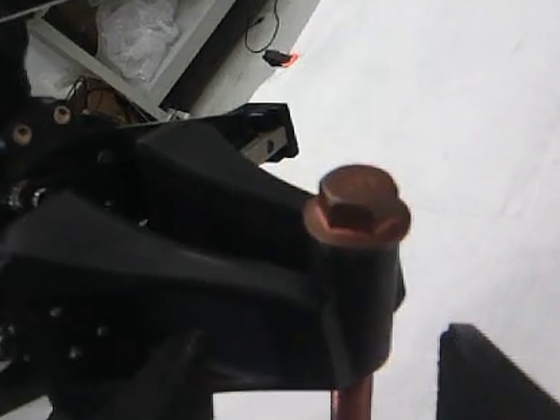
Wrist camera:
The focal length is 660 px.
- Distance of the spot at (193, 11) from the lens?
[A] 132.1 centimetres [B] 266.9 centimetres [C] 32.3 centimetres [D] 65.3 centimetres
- B
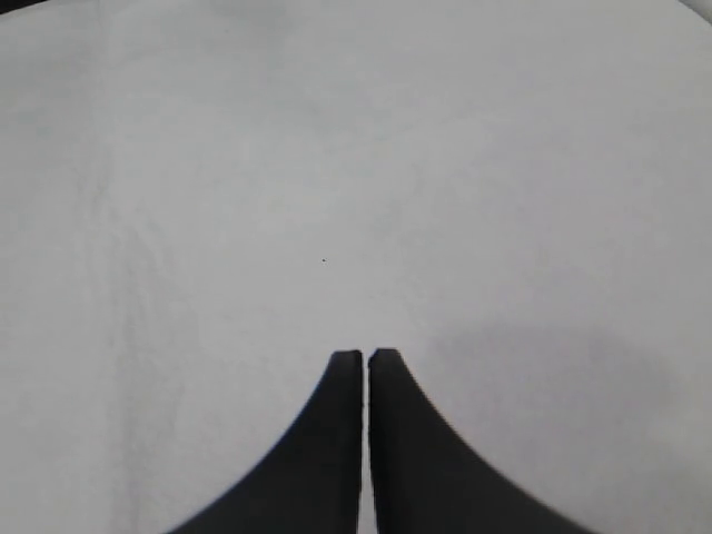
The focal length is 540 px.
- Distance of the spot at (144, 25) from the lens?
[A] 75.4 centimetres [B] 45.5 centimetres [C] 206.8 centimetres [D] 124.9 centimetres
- B
